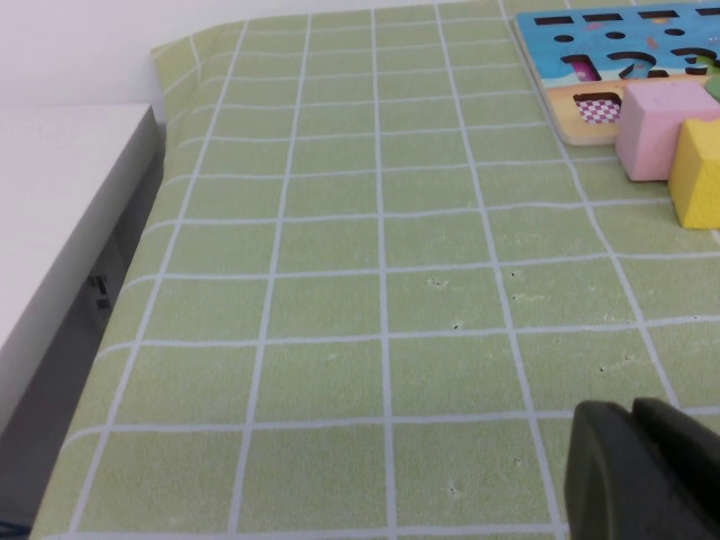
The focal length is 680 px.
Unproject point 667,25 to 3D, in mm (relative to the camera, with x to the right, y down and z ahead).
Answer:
(218, -180, 493)

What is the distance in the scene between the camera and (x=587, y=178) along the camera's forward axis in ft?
1.166

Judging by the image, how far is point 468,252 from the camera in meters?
0.314

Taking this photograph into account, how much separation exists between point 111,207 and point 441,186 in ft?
0.916

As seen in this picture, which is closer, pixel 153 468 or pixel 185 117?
pixel 153 468

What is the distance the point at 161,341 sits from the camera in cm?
27.8

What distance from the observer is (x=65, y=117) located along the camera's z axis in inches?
23.24

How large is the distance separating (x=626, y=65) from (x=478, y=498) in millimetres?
336

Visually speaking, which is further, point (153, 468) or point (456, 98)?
point (456, 98)

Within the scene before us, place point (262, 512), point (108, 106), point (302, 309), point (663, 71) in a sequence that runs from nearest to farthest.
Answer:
point (262, 512) → point (302, 309) → point (663, 71) → point (108, 106)

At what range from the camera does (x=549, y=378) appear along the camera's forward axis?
0.833 feet

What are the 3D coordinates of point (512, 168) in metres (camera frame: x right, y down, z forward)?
(0.080, -0.058, 0.368)

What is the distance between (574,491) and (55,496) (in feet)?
0.588

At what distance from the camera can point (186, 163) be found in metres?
0.389

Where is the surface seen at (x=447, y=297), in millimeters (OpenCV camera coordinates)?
(36, 9, 291)

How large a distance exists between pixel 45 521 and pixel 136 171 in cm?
39.1

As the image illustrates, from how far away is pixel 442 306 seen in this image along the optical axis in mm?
287

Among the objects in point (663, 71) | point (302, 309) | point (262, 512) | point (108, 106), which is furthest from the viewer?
point (108, 106)

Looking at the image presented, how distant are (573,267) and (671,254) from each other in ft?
0.143

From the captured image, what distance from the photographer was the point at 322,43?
1.713 ft

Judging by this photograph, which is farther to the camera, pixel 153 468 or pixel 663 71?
pixel 663 71

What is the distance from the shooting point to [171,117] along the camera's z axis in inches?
21.96

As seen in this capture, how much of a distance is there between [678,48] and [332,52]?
0.782 ft
